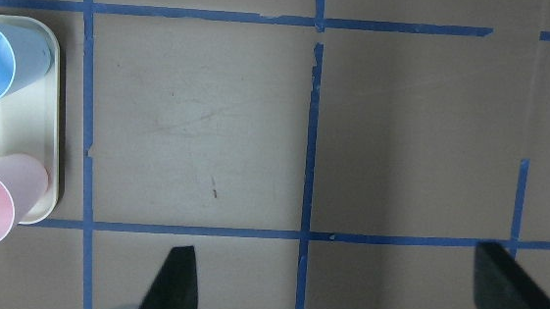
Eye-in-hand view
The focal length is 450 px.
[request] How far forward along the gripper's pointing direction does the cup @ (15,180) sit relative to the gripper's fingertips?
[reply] 26.0 centimeters more.
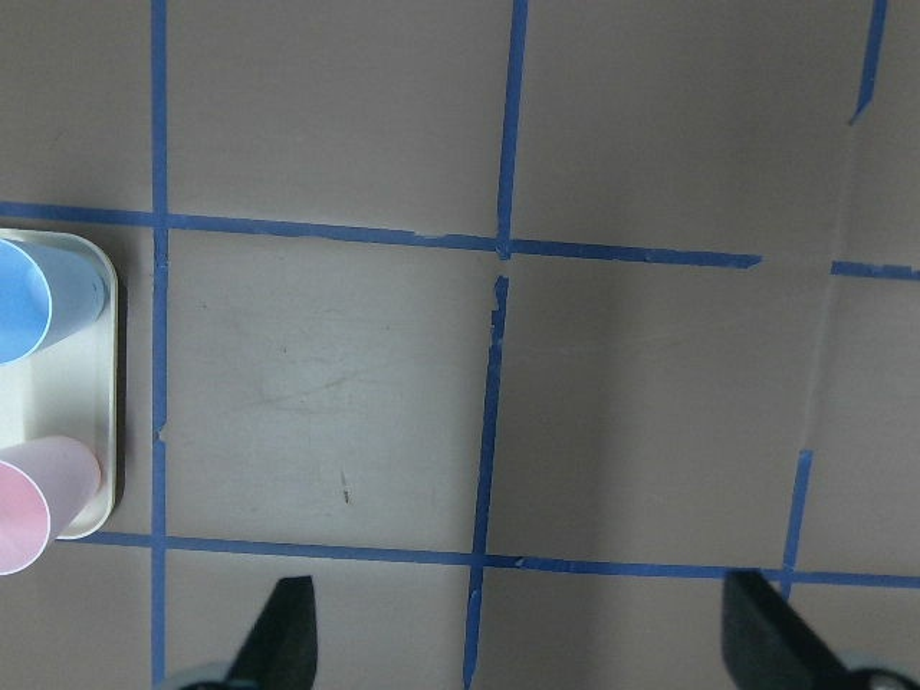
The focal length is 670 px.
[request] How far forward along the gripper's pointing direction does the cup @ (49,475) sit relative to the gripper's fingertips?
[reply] 25.6 centimeters more.
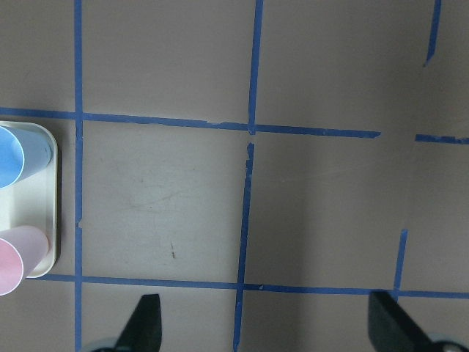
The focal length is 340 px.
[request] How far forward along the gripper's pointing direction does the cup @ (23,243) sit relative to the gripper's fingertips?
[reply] 26.3 centimeters more.
